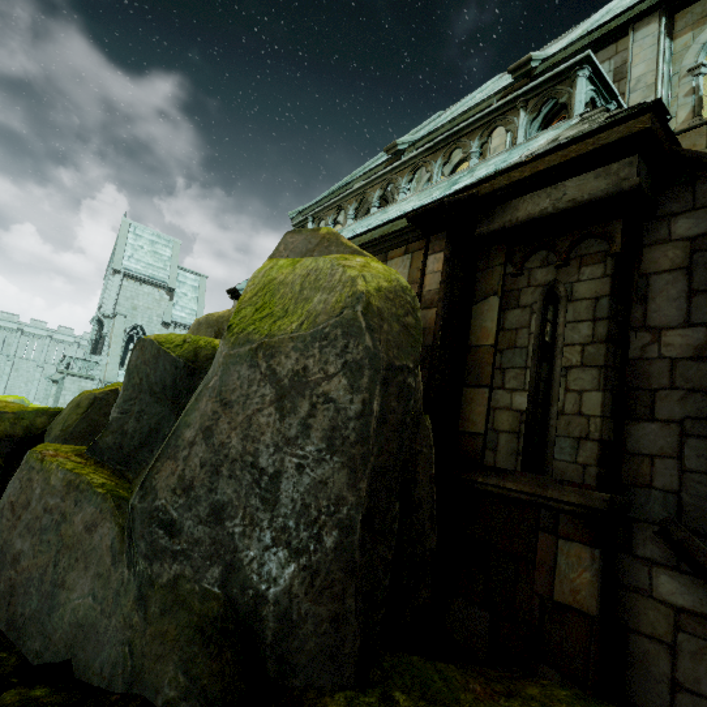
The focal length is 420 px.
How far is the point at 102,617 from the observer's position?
2766mm

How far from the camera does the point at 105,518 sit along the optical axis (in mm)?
3103

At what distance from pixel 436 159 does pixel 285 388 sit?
8.18 m

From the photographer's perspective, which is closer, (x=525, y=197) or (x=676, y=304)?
(x=676, y=304)

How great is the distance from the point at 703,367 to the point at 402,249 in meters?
4.89

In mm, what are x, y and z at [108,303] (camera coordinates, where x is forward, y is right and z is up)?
(35465, -21345, 4379)

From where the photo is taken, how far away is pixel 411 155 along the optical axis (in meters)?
9.87

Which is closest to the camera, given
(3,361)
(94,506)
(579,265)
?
(94,506)

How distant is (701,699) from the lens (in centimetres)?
380

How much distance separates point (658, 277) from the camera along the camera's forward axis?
5.02 metres

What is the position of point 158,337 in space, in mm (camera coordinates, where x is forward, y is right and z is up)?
(4014, -1920, 161)

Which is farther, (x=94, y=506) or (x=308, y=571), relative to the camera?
(x=94, y=506)

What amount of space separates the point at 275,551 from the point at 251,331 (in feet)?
5.27

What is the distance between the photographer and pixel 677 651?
3994 millimetres

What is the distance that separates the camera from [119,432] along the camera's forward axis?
13.2 ft

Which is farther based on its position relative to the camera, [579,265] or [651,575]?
[579,265]

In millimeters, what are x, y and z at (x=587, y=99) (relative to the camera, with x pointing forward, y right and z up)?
(7227, 3862, 4202)

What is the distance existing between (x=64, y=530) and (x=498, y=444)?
484 cm

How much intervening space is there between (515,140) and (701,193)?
3653 millimetres

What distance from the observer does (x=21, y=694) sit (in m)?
2.42

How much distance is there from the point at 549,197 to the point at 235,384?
4.90 meters

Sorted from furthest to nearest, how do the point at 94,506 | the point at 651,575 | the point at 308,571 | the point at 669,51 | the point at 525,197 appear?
the point at 669,51 > the point at 525,197 > the point at 651,575 > the point at 94,506 > the point at 308,571

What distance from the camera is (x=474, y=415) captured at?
5.86 m
